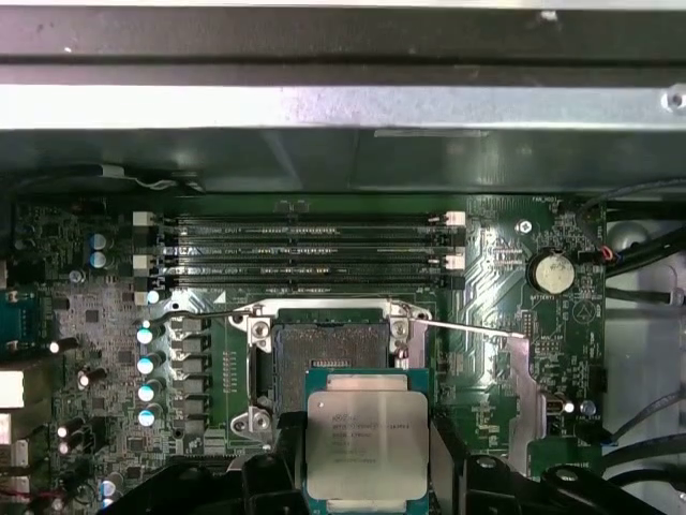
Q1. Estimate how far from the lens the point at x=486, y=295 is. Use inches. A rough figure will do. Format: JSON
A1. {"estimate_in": 9}

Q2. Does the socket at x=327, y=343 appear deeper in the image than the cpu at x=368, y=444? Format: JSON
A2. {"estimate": true}

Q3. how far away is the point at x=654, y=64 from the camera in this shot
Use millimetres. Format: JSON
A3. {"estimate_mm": 67}

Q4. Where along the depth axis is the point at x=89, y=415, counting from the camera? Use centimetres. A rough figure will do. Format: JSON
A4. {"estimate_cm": 22}

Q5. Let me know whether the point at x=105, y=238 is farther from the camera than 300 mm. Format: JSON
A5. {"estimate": false}

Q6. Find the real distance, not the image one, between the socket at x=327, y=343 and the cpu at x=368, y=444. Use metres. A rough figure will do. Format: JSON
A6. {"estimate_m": 0.07}

